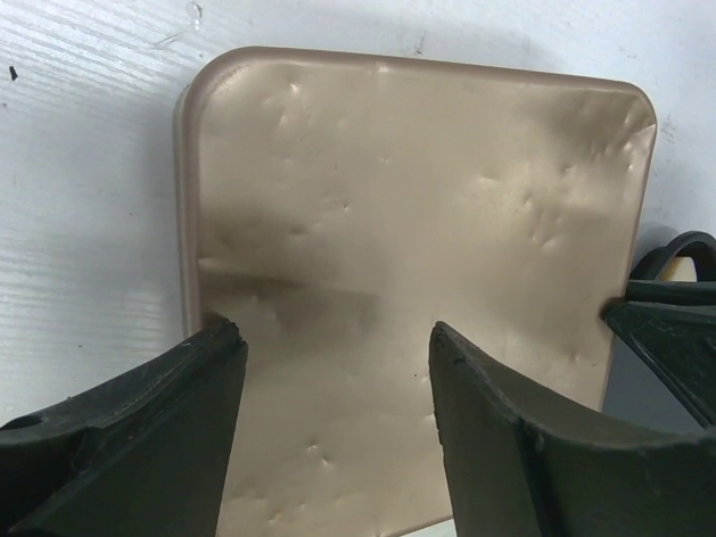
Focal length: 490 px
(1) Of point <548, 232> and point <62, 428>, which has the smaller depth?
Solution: point <62, 428>
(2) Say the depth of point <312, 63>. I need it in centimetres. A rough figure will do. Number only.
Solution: 14
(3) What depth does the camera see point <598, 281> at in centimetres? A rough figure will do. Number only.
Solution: 21
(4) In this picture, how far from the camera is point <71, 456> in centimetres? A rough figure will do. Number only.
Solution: 6
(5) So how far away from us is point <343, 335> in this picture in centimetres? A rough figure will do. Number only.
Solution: 17
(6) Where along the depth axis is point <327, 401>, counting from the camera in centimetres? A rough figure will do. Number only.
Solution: 17
